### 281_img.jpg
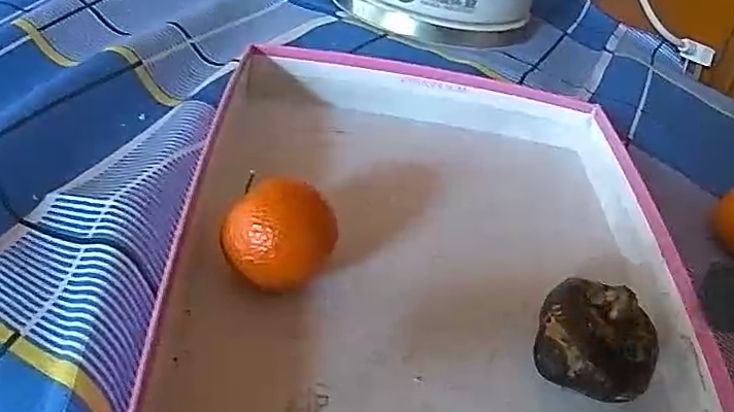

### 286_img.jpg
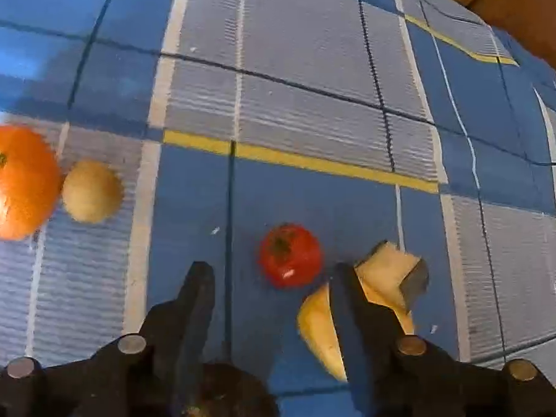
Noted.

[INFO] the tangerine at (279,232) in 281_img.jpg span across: 4 cm
